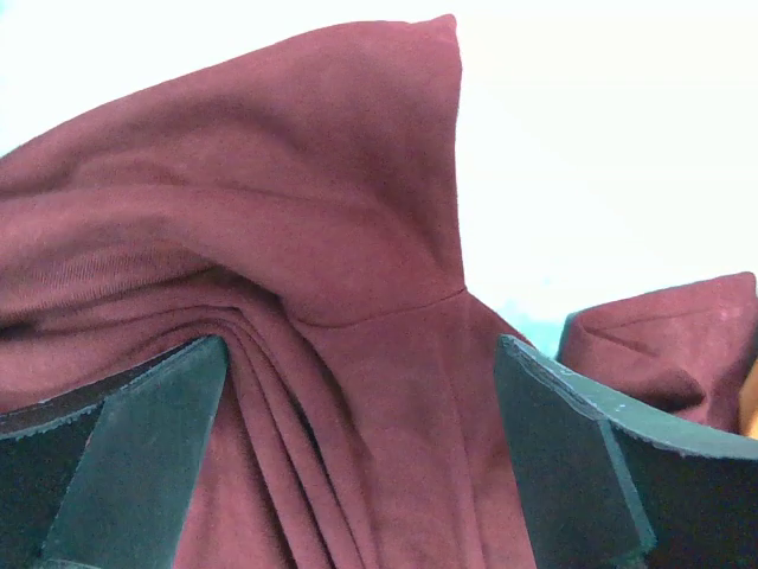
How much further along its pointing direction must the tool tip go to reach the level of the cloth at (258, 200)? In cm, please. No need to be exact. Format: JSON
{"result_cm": 2}
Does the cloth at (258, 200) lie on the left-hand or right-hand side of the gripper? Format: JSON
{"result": "left"}
